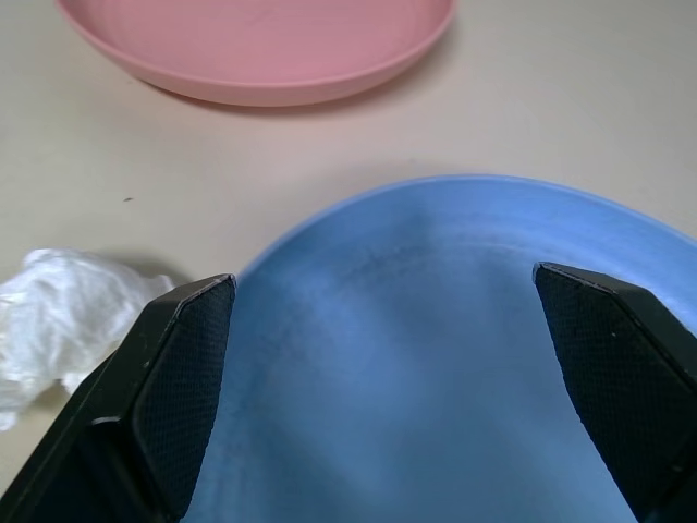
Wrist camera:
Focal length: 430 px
The camera depth at the point at (195, 93) is 7.3 inches.
The depth of the point at (565, 241) is 6.4 inches.
The estimated depth of the point at (223, 294) from the camera is 3.7 inches.
Of the point at (363, 470) and the point at (466, 349), the camera is closer to the point at (363, 470).
